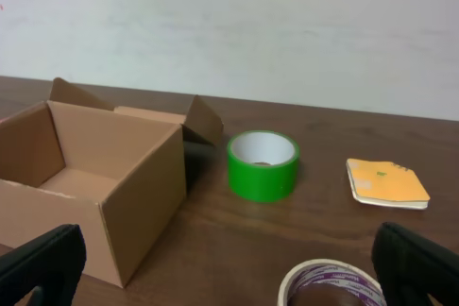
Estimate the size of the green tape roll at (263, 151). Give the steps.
True size: about 8.1 cm
Edge pixels: (228, 166), (297, 166)
Size in the image = 297 - 228 = 69 px
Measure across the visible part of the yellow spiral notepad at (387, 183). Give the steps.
True size: about 8.1 cm
Edge pixels: (351, 180), (423, 187)
Size in the image = sqrt((423 - 351)^2 + (187 - 180)^2) = 72 px
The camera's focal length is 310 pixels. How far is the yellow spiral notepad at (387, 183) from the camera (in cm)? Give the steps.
Depth = focal length * true size / size in the image = 310 * 8.1 / 72 = 34.9 cm
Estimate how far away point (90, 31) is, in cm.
65.6
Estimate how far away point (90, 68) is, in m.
0.701
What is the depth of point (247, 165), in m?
0.346
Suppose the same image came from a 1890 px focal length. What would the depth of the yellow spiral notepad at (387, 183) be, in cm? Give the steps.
Depth = focal length * true size / size in the image = 1890 * 8.1 / 72 = 212.6 cm
